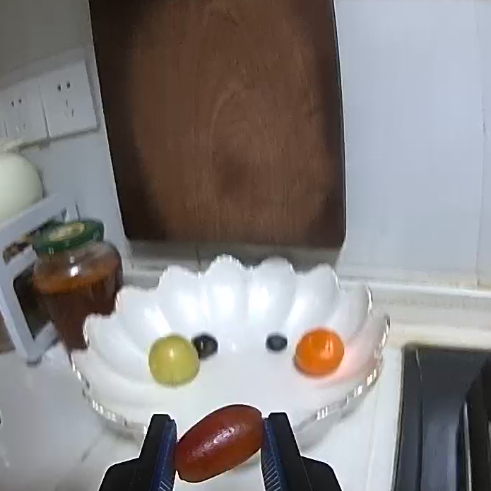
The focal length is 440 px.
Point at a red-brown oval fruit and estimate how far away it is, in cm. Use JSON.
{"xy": [229, 433], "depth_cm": 11.9}
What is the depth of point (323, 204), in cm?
41.5
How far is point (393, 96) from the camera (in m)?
0.364
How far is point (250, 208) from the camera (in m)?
0.449
